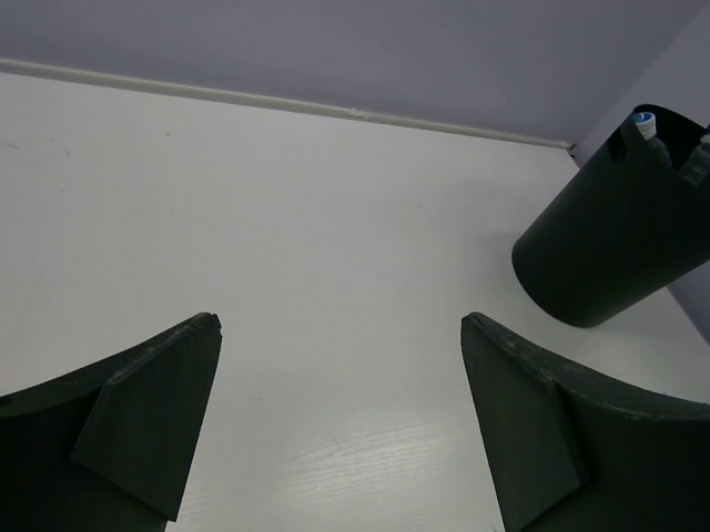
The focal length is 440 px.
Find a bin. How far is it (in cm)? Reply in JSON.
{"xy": [605, 249], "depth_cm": 52.6}
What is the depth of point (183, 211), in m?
0.51
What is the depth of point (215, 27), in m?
0.60
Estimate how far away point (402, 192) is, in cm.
66.5
